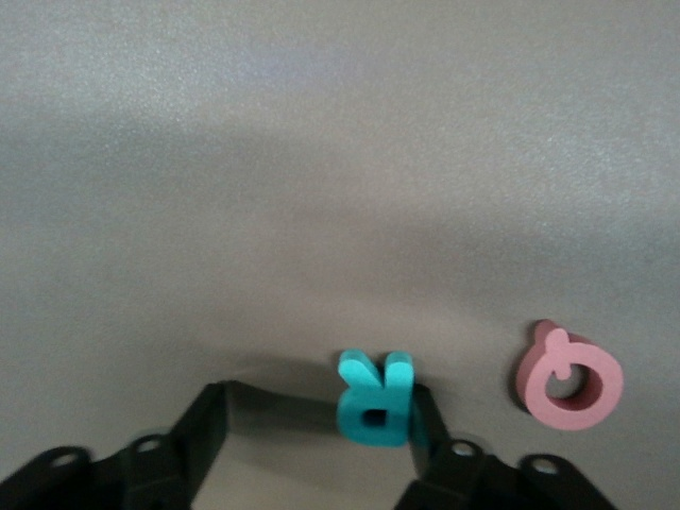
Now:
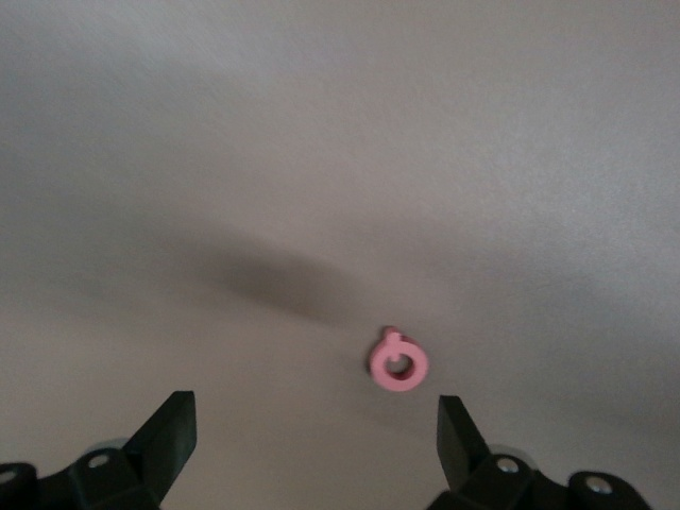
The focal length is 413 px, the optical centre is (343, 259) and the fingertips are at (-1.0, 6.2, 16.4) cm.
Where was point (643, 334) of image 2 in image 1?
out of view
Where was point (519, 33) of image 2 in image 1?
out of view
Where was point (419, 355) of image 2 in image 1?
[603, 362]
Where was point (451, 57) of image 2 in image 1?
out of view
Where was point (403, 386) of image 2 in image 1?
[584, 419]
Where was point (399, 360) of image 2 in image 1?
[570, 376]
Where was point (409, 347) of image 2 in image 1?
[584, 352]
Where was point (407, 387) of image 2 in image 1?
[592, 420]
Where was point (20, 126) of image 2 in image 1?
out of view
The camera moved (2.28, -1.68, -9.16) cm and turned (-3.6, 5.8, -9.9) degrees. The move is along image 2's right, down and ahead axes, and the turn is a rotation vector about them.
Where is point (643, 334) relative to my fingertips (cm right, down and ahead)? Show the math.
Same point in image 1: out of view, so can't triangulate
Depth by eye ≈ 24.1 cm
Right of the camera ≈ 17.7 cm
Down from the camera ≈ 4.4 cm
From the fingertips = (right, down, depth) - fingertips = (17.7, 4.4, 24.1) - (-1.0, 6.2, 16.4) = (18.7, -1.8, 7.7) cm
If I closed now, would that point be between the fingertips? no
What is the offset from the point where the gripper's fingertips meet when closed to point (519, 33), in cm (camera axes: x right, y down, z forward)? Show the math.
Same point in image 1: out of view, so can't triangulate
Depth by eye ≈ 19.9 cm
Right of the camera ≈ 8.6 cm
Down from the camera ≈ -11.0 cm
From the fingertips = (right, down, depth) - fingertips = (8.6, -11.0, 19.9) - (-1.0, 6.2, 16.4) = (9.6, -17.2, 3.5) cm
If I closed now, would that point be between the fingertips? no
